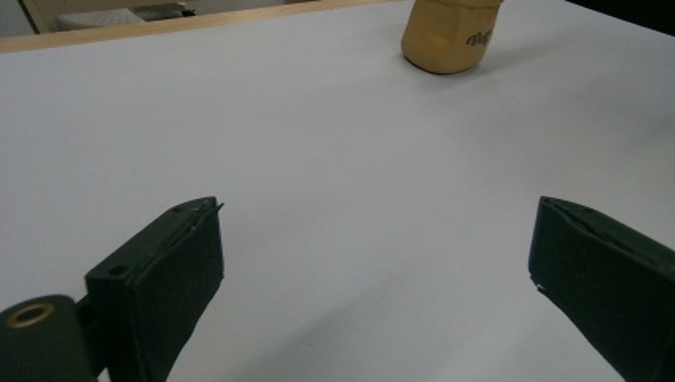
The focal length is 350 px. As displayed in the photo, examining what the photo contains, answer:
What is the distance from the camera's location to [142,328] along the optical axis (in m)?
0.061

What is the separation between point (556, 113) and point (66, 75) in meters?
0.399

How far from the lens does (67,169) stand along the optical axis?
19.7 cm

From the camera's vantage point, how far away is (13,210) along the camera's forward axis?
6.81 inches

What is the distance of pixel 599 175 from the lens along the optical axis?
23.4 centimetres

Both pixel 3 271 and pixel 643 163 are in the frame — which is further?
pixel 643 163

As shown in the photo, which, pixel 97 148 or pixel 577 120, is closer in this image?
pixel 97 148

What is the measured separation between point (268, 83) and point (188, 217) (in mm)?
228

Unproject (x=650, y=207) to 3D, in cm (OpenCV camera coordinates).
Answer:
(19.7, 1.0, 21.6)

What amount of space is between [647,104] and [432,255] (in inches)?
11.78

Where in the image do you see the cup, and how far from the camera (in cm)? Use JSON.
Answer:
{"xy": [451, 37], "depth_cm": 29.8}

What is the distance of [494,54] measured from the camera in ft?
1.214

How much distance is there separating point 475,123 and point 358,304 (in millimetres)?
183

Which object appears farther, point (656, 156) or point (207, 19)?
point (207, 19)

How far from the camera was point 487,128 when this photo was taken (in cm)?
26.5

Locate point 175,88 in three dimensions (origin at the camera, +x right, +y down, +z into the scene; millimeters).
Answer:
(-126, -80, 268)

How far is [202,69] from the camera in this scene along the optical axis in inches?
11.55

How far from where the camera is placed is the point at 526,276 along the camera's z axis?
0.171m
